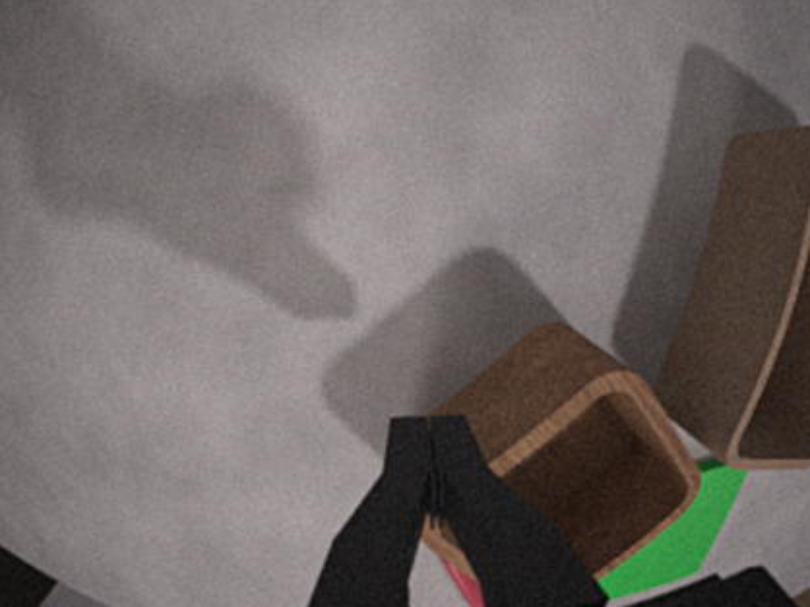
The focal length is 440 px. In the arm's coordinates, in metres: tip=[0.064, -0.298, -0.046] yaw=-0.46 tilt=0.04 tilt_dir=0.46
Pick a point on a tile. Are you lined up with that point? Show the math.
Tile: pixel (681, 538)
Where the gripper would land: (413, 369)
Offset right in the image ≈ 0.171 m
Offset up in the image ≈ -0.137 m
Image right, in the arm's axes = (cos(yaw), sin(yaw)) = (cos(-0.46), sin(-0.46)) = (0.896, -0.444)
Image up, in the arm's axes = (-sin(yaw), cos(yaw)) = (0.444, 0.896)
Move = offset right * image right + offset up * image up = 0.171 * (0.896, -0.444) + (-0.137) * (0.444, 0.896) = (0.092, -0.199) m
Target = tip + move = (0.064, -0.298) + (0.092, -0.199) = (0.156, -0.497) m
Length of the move = sqrt(0.092^2 + (-0.199)^2) = 0.219 m
Lined up (within 0.02 m)? 0.219 >= 0.02, so no
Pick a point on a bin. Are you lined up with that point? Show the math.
Bin: pixel (586, 458)
Where the gripper would land: (413, 369)
Offset right in the image ≈ 0.086 m
Offset up in the image ≈ -0.056 m
Image right, in the arm's axes = (cos(yaw), sin(yaw)) = (cos(-0.46), sin(-0.46)) = (0.896, -0.444)
Image up, in the arm's axes = (-sin(yaw), cos(yaw)) = (0.444, 0.896)
Move = offset right * image right + offset up * image up = 0.086 * (0.896, -0.444) + (-0.056) * (0.444, 0.896) = (0.052, -0.088) m
Target = tip + move = (0.064, -0.298) + (0.052, -0.088) = (0.116, -0.386) m
Length of the move = sqrt(0.052^2 + (-0.088)^2) = 0.102 m
Lined up (within 0.02 m)? 0.102 >= 0.02, so no
